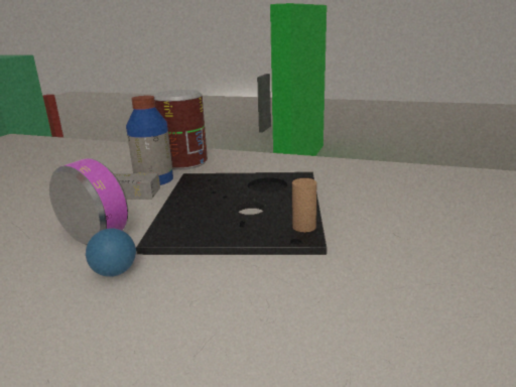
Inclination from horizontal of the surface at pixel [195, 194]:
0 deg
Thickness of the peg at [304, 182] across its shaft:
2.4 cm
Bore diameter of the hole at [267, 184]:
5.2 cm
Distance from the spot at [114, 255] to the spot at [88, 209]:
7.1 cm
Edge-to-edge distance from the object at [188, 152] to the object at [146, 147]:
1.4 cm
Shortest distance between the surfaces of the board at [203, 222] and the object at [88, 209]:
2.1 cm
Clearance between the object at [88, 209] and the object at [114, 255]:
1.6 cm
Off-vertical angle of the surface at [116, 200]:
13 deg
